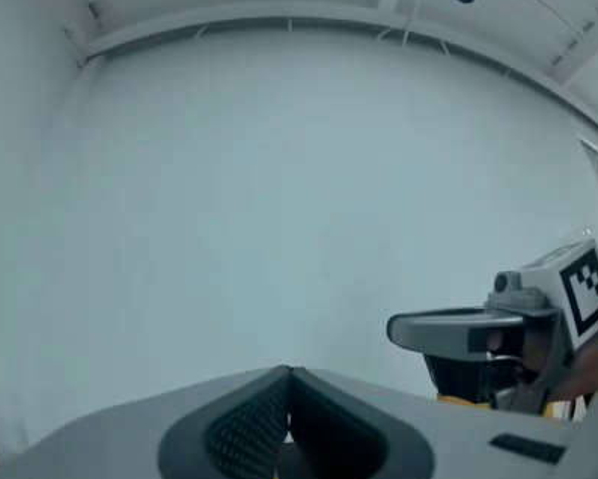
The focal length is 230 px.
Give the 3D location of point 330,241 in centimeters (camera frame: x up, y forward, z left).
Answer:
(-0.7, 79.5, -11.1)

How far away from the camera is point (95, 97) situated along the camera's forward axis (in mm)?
923

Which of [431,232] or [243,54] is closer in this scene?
[431,232]

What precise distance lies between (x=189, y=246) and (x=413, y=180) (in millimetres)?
924

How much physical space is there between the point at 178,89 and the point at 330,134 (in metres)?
0.80

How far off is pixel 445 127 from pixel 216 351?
1.44 meters

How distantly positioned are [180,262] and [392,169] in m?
0.90

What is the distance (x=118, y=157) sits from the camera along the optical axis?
82.3 cm

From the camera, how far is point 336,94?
1008 mm

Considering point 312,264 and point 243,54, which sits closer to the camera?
point 312,264

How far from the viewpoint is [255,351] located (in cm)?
67.0

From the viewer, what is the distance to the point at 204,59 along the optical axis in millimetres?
1039

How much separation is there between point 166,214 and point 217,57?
3.152 ft

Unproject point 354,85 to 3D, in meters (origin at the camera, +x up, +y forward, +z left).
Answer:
(0.788, 1.042, -0.288)

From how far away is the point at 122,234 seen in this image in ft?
2.40

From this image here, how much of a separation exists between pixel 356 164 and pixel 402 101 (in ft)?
1.74

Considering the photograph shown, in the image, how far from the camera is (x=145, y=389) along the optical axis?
0.59m

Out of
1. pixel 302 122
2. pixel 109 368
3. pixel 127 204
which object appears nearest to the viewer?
pixel 109 368

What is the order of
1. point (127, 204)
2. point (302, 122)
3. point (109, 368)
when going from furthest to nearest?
point (302, 122)
point (127, 204)
point (109, 368)

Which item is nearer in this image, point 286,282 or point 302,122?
point 286,282

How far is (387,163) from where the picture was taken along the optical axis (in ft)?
3.00

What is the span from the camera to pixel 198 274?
0.72 meters

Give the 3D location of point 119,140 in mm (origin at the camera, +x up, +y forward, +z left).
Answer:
(480, 848, 821)
